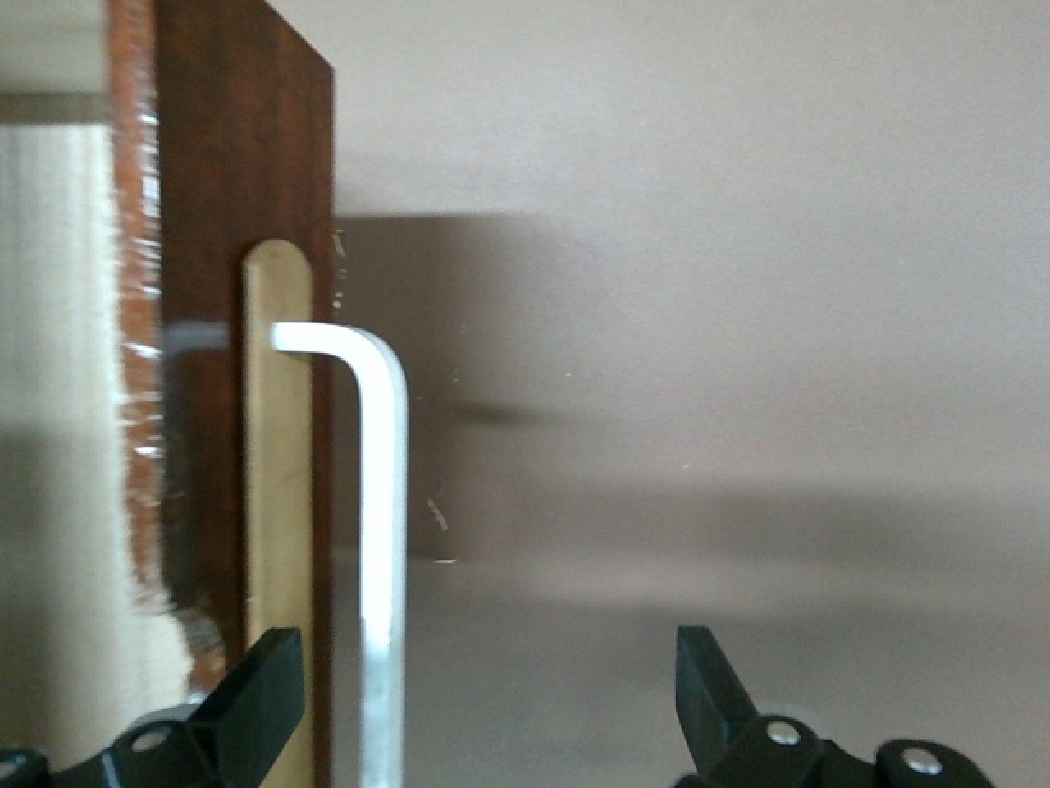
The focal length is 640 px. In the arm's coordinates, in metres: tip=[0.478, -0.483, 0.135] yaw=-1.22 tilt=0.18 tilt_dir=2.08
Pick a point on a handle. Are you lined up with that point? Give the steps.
Handle: at (381, 542)
Going straight down, the gripper lands at: (562, 495)
Error right in the picture ≈ -0.022 m
Error up in the picture ≈ 0.031 m (measured parallel to the ground, though from here the point appears below the landing spot)
Picture right, in the arm's axes = (cos(yaw), sin(yaw)) = (cos(-1.22), sin(-1.22)) = (0.344, -0.939)
Picture up, in the arm's axes = (-sin(yaw), cos(yaw)) = (0.939, 0.344)
Move = error right * picture right + error up * picture up = -0.022 * (0.344, -0.939) + 0.031 * (0.939, 0.344) = (0.022, 0.031) m
Goal = tip + move = (0.478, -0.483) + (0.022, 0.031) = (0.500, -0.452) m
Length of the move = sqrt(0.022^2 + 0.031^2) = 0.038 m
Lined up (within 0.02 m)? 0.038 >= 0.02, so no
